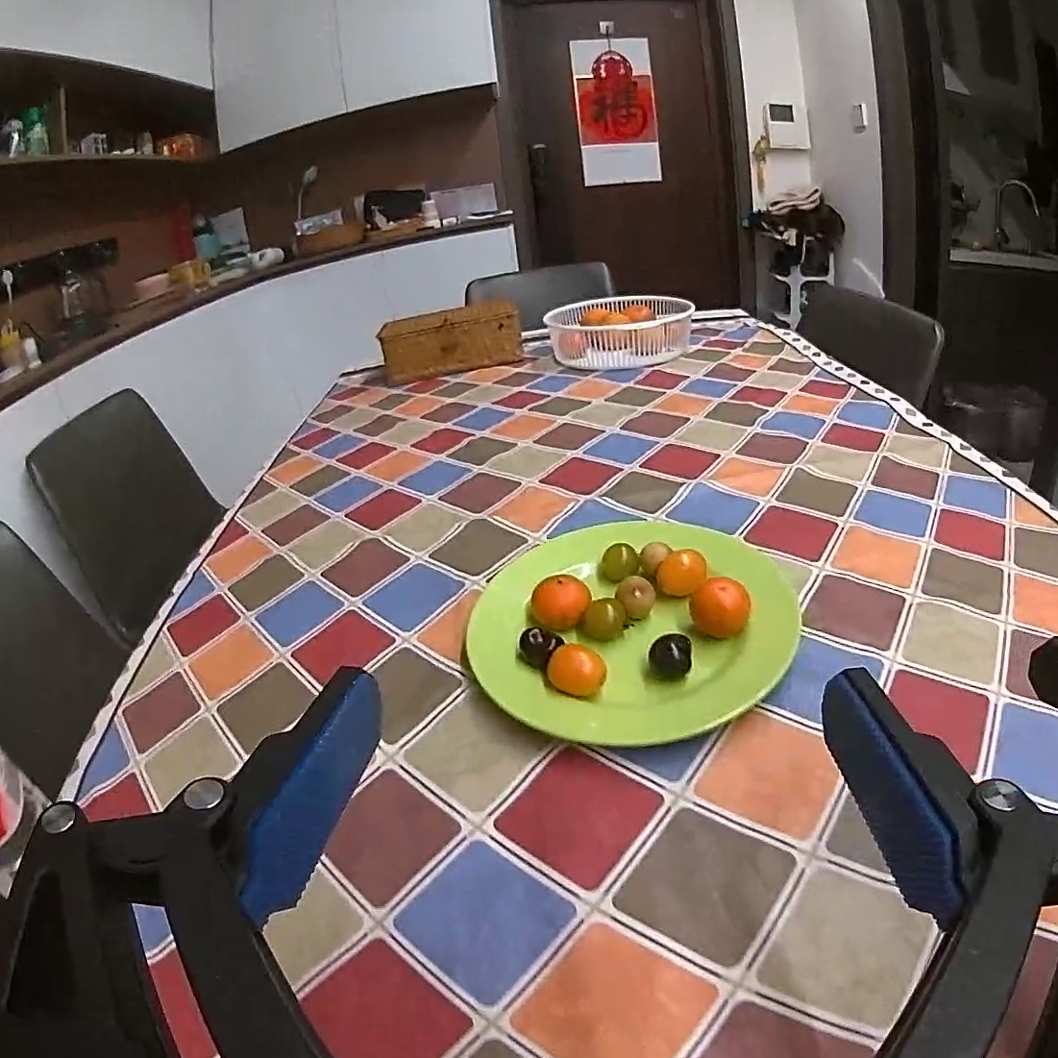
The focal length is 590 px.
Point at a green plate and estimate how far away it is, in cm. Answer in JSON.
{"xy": [637, 709], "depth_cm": 32.6}
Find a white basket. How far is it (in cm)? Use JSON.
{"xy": [632, 345], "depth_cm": 89.3}
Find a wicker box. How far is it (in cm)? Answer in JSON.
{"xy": [472, 336], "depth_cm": 99.3}
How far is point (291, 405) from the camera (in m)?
1.85
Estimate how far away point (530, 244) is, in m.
2.14
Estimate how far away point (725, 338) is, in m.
1.04
